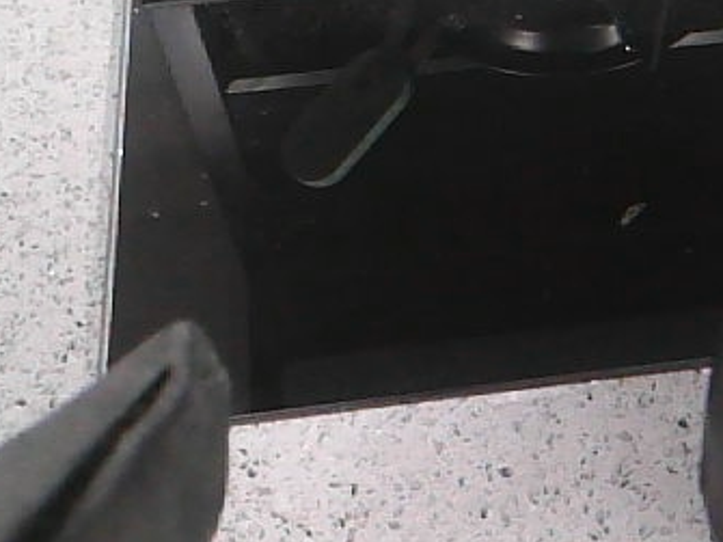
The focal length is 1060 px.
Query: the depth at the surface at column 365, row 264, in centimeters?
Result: about 29.9 cm
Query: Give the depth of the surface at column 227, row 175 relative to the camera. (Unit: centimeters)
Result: about 31.7 cm
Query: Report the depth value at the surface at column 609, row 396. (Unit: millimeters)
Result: about 276 mm
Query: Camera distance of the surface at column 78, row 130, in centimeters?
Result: about 33.3 cm
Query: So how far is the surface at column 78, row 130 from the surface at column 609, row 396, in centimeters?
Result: about 17.8 cm
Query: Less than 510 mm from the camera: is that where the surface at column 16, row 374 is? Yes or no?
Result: yes
